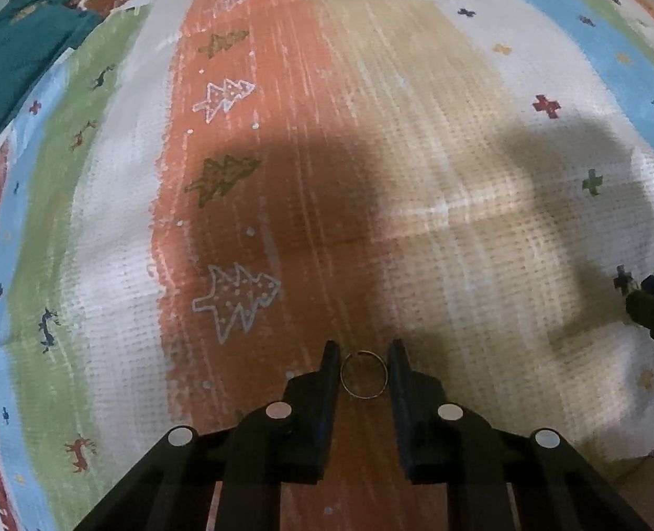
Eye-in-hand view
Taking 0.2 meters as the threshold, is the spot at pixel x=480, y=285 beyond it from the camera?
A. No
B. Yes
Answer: A
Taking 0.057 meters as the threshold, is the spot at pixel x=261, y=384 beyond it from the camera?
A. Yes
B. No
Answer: A
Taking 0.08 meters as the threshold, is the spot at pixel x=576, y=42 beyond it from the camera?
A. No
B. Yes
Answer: B
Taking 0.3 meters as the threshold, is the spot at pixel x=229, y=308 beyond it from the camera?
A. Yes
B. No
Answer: B
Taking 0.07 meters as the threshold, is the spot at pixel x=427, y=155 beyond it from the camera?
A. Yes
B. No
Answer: A
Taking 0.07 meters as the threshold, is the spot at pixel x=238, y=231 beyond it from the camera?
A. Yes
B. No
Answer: A
